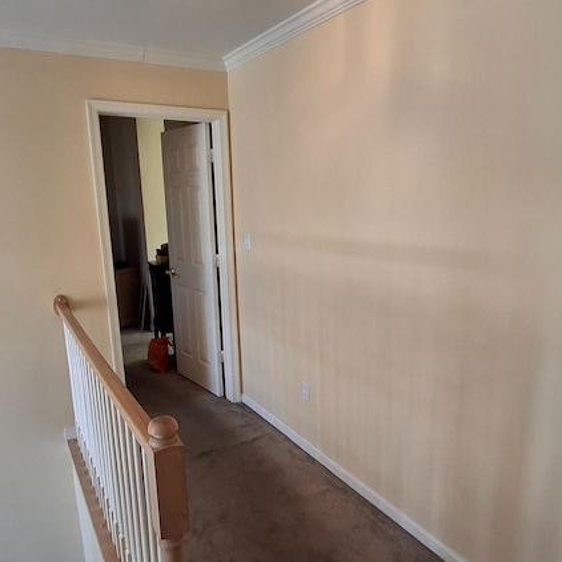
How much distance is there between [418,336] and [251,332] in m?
1.72

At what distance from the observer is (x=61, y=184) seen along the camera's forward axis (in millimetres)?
3078

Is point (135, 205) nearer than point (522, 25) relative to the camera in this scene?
No

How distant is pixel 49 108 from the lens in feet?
9.93

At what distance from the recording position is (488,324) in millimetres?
1791

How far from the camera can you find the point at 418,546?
215cm

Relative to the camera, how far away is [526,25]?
5.28 feet

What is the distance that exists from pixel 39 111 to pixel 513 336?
2.76 meters

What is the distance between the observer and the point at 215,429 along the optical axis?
3.42 m

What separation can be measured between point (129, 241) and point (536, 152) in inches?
228

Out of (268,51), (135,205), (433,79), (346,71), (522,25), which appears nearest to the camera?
(522,25)

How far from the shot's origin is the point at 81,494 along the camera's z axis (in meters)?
2.56

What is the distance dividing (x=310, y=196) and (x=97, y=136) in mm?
1361

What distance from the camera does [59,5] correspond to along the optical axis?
254 cm

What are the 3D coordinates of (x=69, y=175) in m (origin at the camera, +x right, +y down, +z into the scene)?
(-1.23, -0.61, 3.10)

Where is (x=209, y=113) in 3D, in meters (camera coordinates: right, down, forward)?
(-0.47, -1.11, 3.52)

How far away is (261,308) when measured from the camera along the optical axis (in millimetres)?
3449

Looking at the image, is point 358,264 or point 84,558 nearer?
point 358,264

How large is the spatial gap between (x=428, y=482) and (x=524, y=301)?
3.12 ft

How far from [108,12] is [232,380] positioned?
2436mm

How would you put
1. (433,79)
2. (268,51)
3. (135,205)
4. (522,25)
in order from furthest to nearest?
(135,205), (268,51), (433,79), (522,25)

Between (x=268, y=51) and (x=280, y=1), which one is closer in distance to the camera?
(x=280, y=1)

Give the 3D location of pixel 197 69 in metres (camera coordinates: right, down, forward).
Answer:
(-0.54, -1.37, 3.46)
